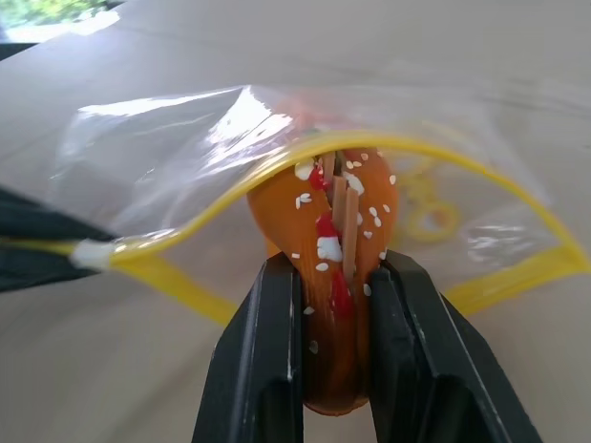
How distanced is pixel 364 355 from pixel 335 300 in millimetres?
11

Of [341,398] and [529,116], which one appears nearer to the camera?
[341,398]

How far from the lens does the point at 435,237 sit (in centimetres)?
14.6

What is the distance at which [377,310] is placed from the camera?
0.07 metres

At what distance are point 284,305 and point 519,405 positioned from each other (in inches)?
1.54

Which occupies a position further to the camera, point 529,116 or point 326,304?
point 529,116

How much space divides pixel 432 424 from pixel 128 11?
624 mm

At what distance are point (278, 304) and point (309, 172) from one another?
29 mm

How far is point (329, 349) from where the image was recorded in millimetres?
69

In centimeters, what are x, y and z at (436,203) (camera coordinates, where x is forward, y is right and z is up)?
(15.5, 5.8, 0.7)

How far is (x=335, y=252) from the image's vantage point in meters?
0.07

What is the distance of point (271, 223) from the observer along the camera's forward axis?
0.08m

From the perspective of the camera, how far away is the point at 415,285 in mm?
70

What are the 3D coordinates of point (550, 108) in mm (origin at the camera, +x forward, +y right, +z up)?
(195, 134, 59)

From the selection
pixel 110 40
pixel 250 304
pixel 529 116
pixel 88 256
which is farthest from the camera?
pixel 110 40

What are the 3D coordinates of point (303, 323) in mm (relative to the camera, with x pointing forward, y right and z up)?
(70, 1, -19)

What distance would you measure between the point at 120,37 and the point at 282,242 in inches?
19.12

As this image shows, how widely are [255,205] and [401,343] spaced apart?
1.67 inches

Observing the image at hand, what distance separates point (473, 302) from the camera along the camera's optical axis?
0.359 feet

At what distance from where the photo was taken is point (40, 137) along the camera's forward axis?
0.30 m

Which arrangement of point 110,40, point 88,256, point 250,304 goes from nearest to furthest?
1. point 250,304
2. point 88,256
3. point 110,40

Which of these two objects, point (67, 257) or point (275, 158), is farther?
point (67, 257)

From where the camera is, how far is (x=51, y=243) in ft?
0.38
